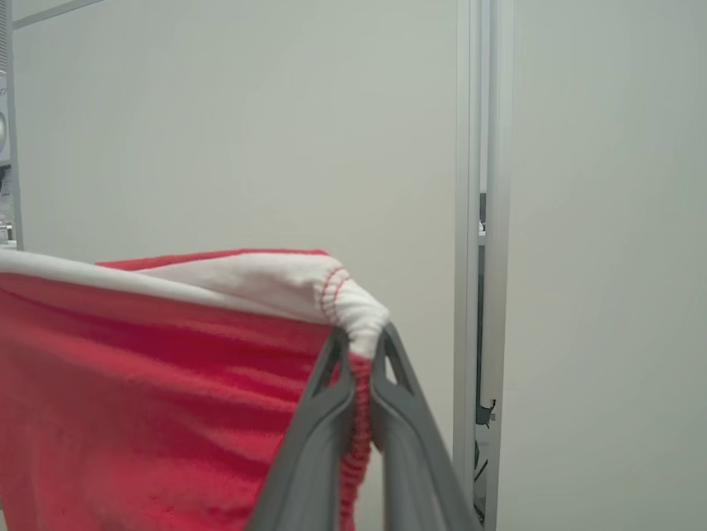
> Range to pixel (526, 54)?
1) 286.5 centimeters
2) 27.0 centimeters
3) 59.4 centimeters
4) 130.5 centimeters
3
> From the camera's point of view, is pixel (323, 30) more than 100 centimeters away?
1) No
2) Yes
1
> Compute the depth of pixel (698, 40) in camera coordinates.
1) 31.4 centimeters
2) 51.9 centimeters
2
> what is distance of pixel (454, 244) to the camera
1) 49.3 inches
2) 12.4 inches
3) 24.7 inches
3
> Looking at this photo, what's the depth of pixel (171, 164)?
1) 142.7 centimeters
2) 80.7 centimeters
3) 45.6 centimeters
2
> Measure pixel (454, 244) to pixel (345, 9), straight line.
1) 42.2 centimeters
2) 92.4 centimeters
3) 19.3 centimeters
1
